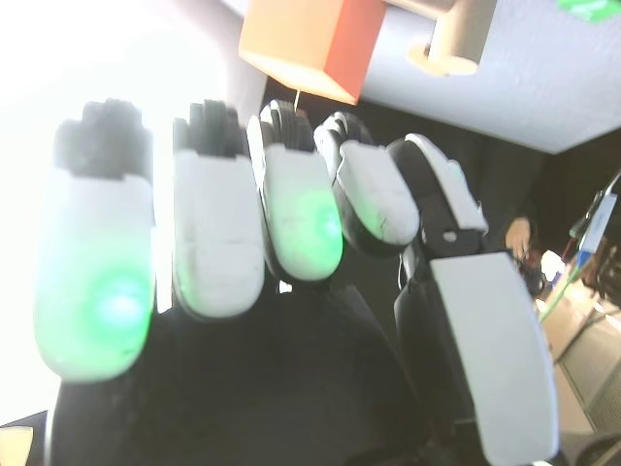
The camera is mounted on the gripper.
Input: Which is nearest the camera out of the point at (503, 47) and the point at (590, 41)?
[A] the point at (590, 41)
[B] the point at (503, 47)
Output: A
Input: Can you tell me whether the point at (363, 66) or the point at (467, 66) is closer to the camera?
[A] the point at (363, 66)
[B] the point at (467, 66)
Output: B
Input: Find the distance between the point at (281, 59) and the camera.
[A] 617 mm
[B] 922 mm
[C] 412 mm
[D] 276 mm
Output: D
